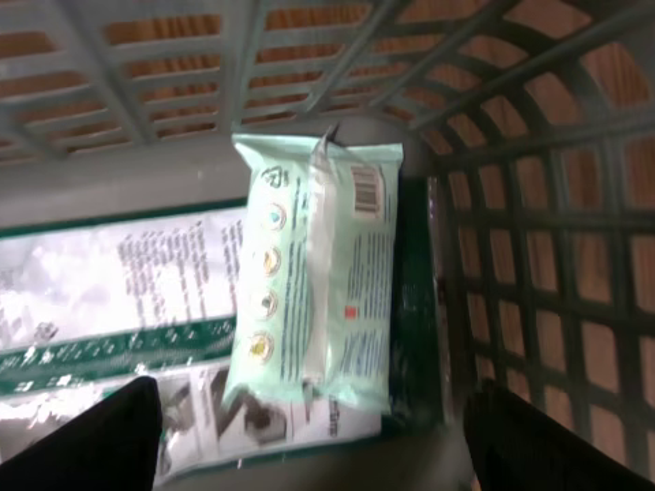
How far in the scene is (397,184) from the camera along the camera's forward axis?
0.23 meters

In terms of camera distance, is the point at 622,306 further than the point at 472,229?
No

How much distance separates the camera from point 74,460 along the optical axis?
65 mm

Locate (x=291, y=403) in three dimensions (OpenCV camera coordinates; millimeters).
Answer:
(-19, 80, 224)

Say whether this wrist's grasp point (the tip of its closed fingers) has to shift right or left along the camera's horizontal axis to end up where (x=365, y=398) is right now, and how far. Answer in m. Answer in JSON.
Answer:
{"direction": "right", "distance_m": 0.023}

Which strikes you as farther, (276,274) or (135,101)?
(276,274)

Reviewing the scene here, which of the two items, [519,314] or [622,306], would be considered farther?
[519,314]

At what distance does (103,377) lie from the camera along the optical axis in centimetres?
20.0

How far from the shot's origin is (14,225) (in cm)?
18.7

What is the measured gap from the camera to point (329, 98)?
184 mm

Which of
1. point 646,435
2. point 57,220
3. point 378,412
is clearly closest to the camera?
point 646,435

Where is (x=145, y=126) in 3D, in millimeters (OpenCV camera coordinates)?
(-70, -46, 167)

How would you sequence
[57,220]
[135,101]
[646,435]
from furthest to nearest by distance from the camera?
[57,220], [646,435], [135,101]

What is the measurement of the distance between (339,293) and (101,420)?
0.14m

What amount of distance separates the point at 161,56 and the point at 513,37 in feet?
0.34

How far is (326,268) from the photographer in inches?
8.01

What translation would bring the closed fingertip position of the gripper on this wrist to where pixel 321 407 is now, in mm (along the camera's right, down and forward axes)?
(1, 50, 134)

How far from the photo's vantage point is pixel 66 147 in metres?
0.17

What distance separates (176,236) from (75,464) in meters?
0.15

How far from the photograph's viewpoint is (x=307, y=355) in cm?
20.0

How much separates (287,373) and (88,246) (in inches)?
4.19

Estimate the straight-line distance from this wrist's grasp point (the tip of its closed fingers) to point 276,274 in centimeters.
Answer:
10.6

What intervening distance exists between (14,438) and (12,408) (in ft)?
0.05

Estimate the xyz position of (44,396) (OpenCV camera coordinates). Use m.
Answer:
(-0.128, 0.068, 0.193)

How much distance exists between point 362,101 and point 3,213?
16.4cm

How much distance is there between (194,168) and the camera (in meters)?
0.20

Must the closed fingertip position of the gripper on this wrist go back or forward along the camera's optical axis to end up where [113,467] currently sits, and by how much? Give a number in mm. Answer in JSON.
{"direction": "back", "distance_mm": 17}
